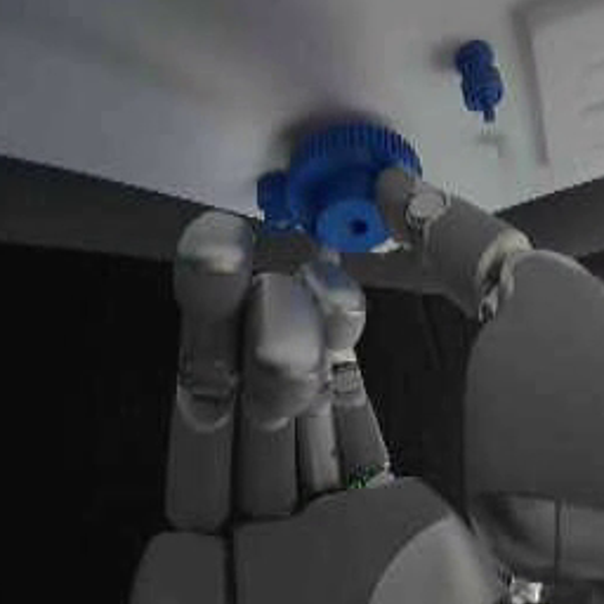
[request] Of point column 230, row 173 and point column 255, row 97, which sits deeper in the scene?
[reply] Point column 230, row 173 is further.
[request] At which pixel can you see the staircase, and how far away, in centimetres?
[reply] There isn't a staircase in this view.
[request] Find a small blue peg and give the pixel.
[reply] column 477, row 81
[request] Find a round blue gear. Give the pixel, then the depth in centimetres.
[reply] column 348, row 180, 11.9 centimetres
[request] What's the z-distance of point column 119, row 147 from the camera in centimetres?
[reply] It's about 11.8 centimetres away.
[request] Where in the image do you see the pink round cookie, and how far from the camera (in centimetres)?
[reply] This photo doesn't show any pink round cookie.
